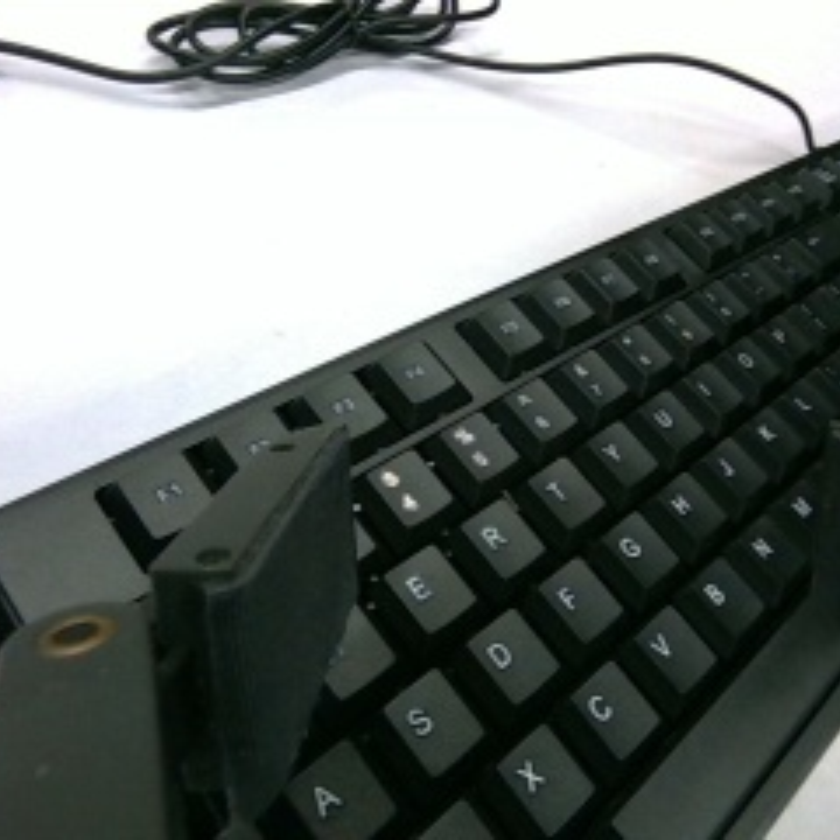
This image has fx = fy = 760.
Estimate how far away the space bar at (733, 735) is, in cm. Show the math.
Actual size ≈ 1.5 cm
Edge pixels: (709, 714), (767, 764)
Size in pixels = √((767 − 709)² + (764 − 714)²) = 77 px
Depth = focal length × actual size ÷ size in pixels = 760 × 1.5 ÷ 77 = 14.8 cm
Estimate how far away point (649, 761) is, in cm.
14.2
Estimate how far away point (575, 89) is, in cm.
30.6
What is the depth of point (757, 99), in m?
0.348
